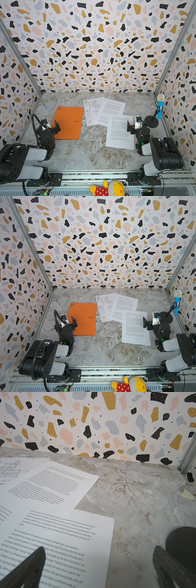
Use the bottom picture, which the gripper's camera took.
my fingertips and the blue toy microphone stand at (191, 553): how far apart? That's about 17.3 centimeters.
